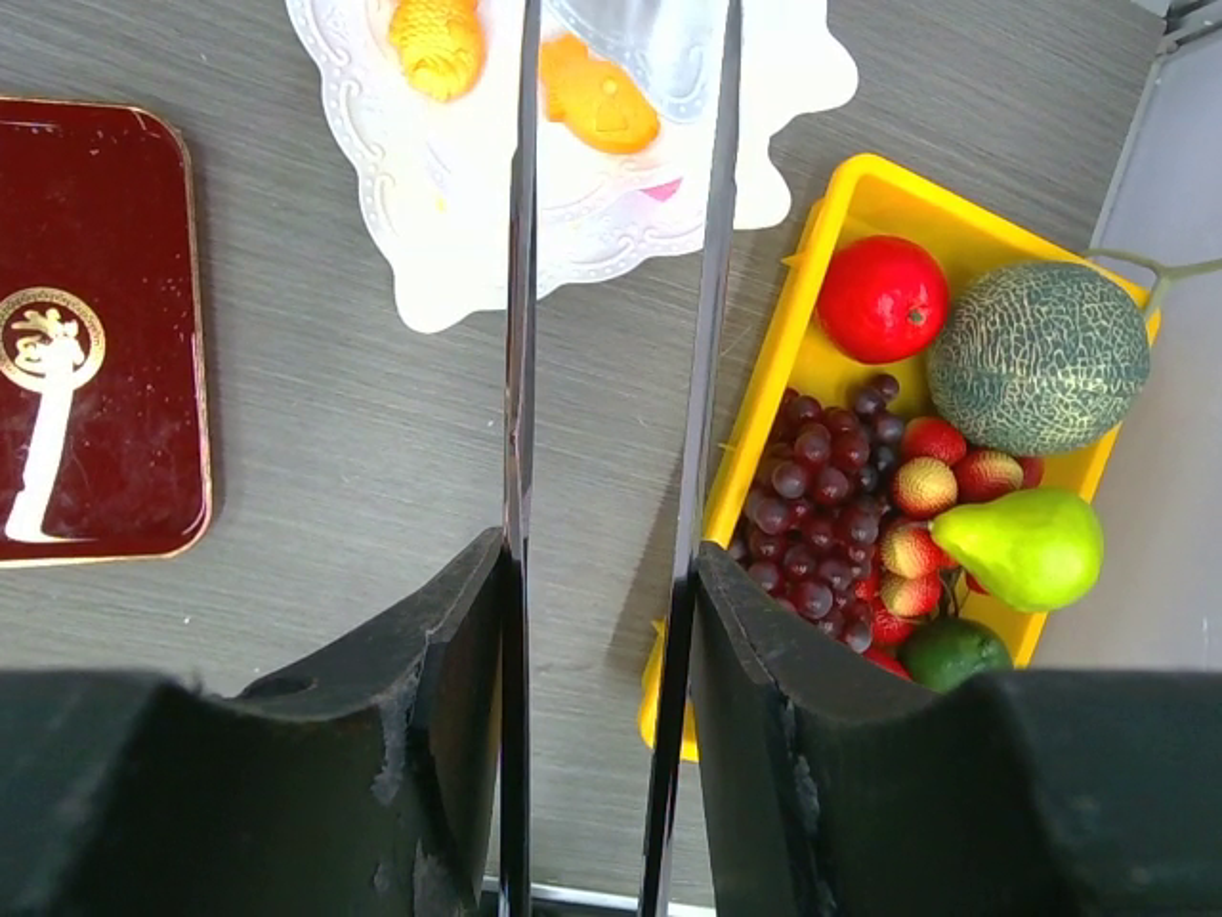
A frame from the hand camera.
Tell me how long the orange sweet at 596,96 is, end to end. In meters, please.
Approx. 0.055 m.
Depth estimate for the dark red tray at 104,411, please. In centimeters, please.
Approx. 41.0 cm.
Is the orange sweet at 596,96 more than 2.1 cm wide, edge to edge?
Yes.
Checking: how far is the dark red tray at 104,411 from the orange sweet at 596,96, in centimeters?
Approx. 31.9 cm.
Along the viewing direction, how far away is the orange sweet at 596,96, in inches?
Approx. 12.1 in.
